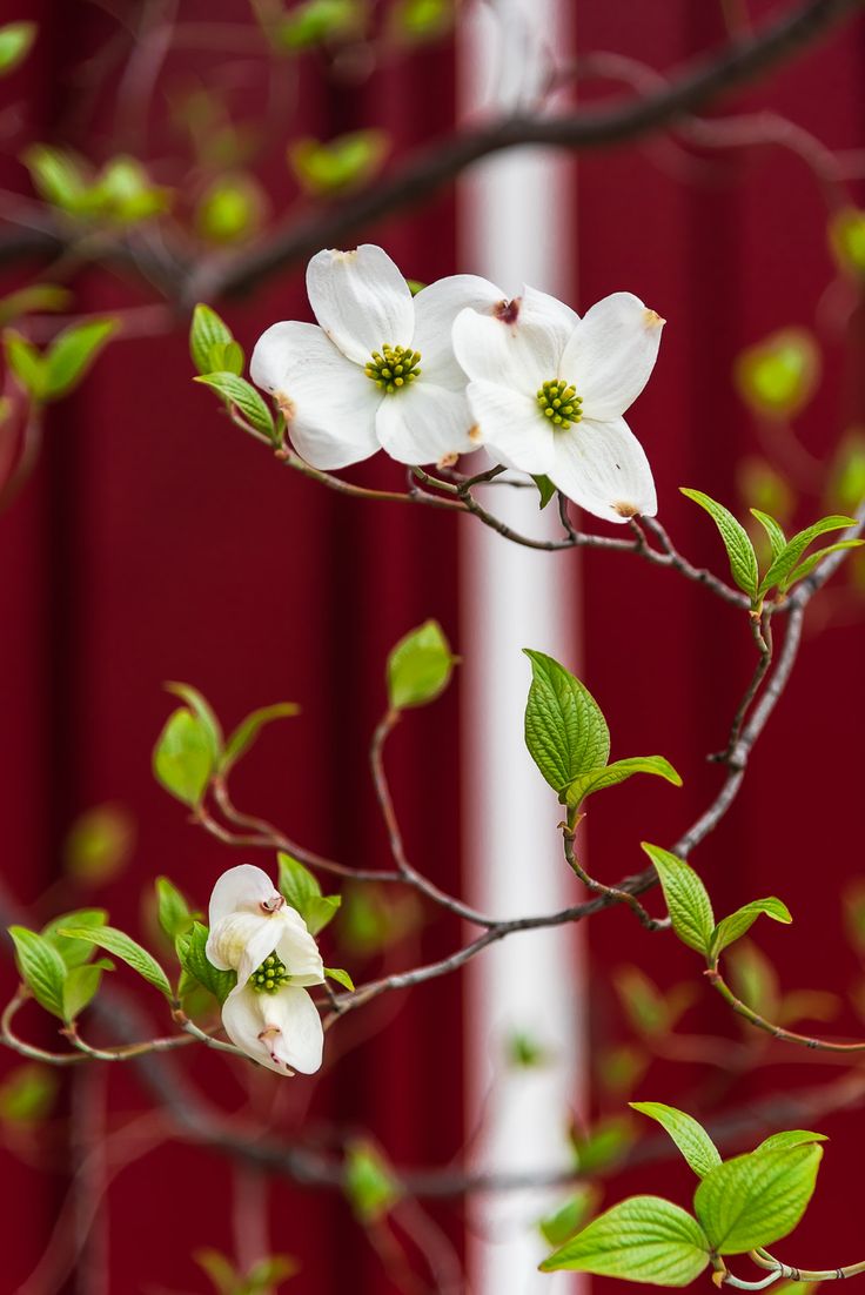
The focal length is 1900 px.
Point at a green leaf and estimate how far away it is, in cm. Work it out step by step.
Location: (637, 1245)
Opposite edges: (544, 1260), (706, 1241)
Span in the image = sqrt((706 - 544)**2 + (1260 - 1241)**2) = 163 px
Physical span ~ 4.6 cm
Distance = focal length * physical span / span in the image = 1900 * 4.6 / 163 = 53.6 cm
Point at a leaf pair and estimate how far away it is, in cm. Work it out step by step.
Location: (717, 1206)
Opposite edges: (549, 1270), (822, 1152)
Span in the image = sqrt((822 - 549)**2 + (1270 - 1152)**2) = 297 px
Physical span ~ 8.5 cm
Distance = focal length * physical span / span in the image = 1900 * 8.5 / 297 = 54.4 cm
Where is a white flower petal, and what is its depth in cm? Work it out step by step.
Location: (317, 394)
Opposite edges: (270, 327), (361, 458)
Span in the image = sqrt((361 - 270)**2 + (458 - 327)**2) = 160 px
Physical span ~ 4.9 cm
Distance = focal length * physical span / span in the image = 1900 * 4.9 / 160 = 58.2 cm
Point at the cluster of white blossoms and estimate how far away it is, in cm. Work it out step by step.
Location: (463, 380)
Opposite edges: (257, 341), (627, 407)
Span in the image = sqrt((627 - 257)**2 + (407 - 341)**2) = 376 px
Physical span ~ 11.2 cm
Distance = focal length * physical span / span in the image = 1900 * 11.2 / 376 = 56.6 cm
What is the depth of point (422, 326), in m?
0.582
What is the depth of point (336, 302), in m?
0.585
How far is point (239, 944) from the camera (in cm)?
56.9
